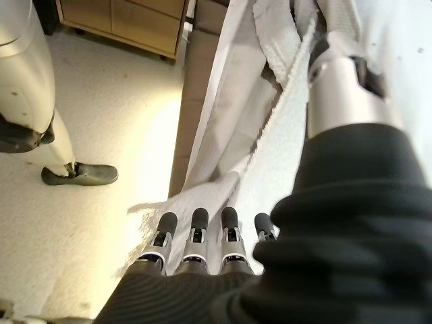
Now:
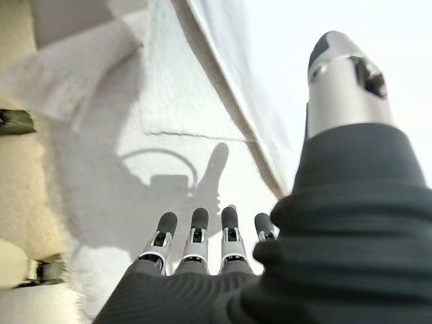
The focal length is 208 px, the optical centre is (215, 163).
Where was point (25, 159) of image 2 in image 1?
[83, 218]
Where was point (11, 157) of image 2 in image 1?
[73, 213]
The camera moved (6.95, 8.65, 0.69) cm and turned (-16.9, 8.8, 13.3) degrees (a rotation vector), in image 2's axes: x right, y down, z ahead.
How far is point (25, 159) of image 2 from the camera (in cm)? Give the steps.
In image 1: (83, 218)
Lens distortion: small
Corrected for the turn = (83, 218) rotated by (16.9, -8.8, -13.3) degrees = (53, 192)
Parallax in y = 192 − 159 = 33 px
Pixels from centre = 192 − 163 = 29 px
Depth = (focal length × move down − pixels from centre × move ahead) ÷ parallax = (208 × 8.65 − 29 × 0.69) ÷ 33 = (1799.2 − 20.01) ÷ 33 = 1779.19 ÷ 33 = 53.9 cm
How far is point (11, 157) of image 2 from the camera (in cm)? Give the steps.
In image 1: (73, 213)
Lens distortion: small
Corrected for the turn = (73, 213) rotated by (16.9, -8.8, -13.3) degrees = (40, 190)
Parallax in y = 190 − 157 = 33 px
Pixels from centre = 190 − 163 = 27 px
Depth = (focal length × move down − pixels from centre × move ahead) ÷ parallax = (208 × 8.65 − 27 × 0.69) ÷ 33 = (1799.2 − 18.63) ÷ 33 = 1780.57 ÷ 33 = 54.0 cm
